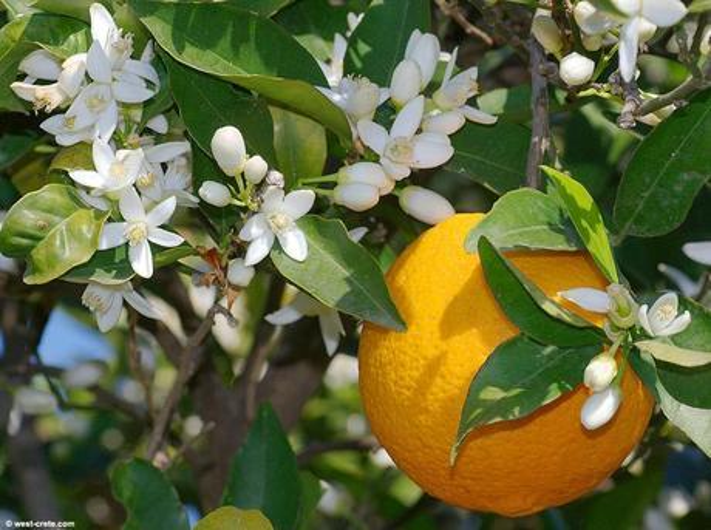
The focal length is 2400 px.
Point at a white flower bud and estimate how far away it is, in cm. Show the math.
Position in the image: (425, 204)
Opposite edges: (401, 195), (452, 215)
Apparent size = √((452 − 401)² + (215 − 195)²) = 55 px
Real size ≈ 1.5 cm
Depth = focal length × real size / apparent size = 2400 × 1.5 / 55 = 65.5 cm
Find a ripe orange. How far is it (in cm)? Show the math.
Position in the image: (449, 366)
Opposite edges: (396, 261), (563, 502)
Apparent size = √((563 − 396)² + (502 − 261)²) = 293 px
Real size ≈ 7.7 cm
Depth = focal length × real size / apparent size = 2400 × 7.7 / 293 = 63.1 cm
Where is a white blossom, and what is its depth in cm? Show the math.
Position in the image: (405, 142)
Opposite edges: (359, 133), (453, 152)
Apparent size = √((453 − 359)² + (152 − 133)²) = 96 px
Real size ≈ 2.6 cm
Depth = focal length × real size / apparent size = 2400 × 2.6 / 96 = 65.0 cm
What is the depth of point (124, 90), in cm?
65.5
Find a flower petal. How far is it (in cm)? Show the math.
Position in the image: (588, 298)
Opposite edges: (558, 292), (609, 305)
Apparent size = √((609 − 558)² + (305 − 292)²) = 53 px
Real size ≈ 1.3 cm
Depth = focal length × real size / apparent size = 2400 × 1.3 / 53 = 58.9 cm
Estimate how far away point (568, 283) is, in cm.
62.1
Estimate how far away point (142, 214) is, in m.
0.645
